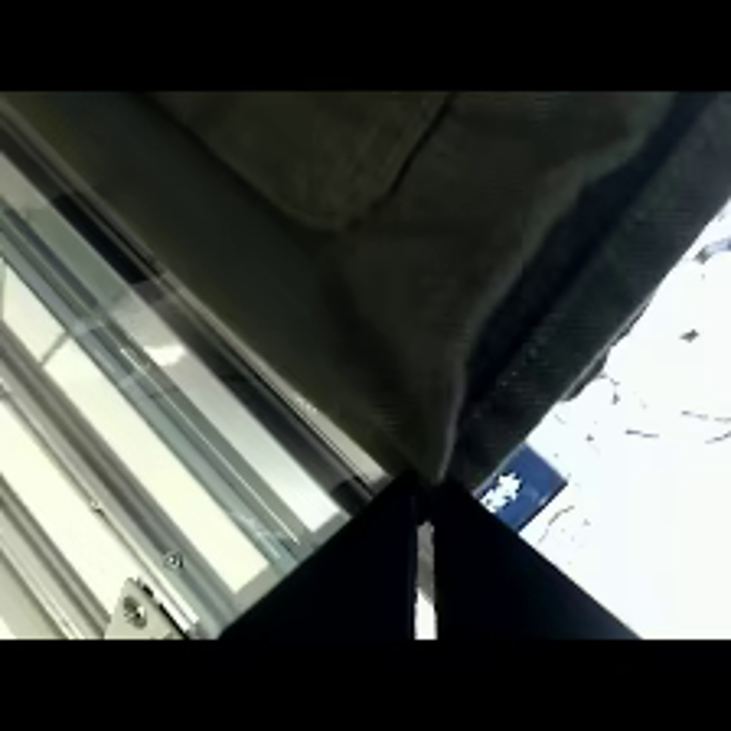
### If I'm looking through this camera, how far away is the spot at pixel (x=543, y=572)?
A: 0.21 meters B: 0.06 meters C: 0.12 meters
C

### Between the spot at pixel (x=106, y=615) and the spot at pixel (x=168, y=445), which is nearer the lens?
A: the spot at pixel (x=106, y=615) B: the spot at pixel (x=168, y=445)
B

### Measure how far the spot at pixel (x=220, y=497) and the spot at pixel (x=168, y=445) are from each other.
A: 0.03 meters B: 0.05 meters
A

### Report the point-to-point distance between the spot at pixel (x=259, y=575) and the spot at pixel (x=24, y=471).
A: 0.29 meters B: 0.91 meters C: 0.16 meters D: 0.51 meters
C

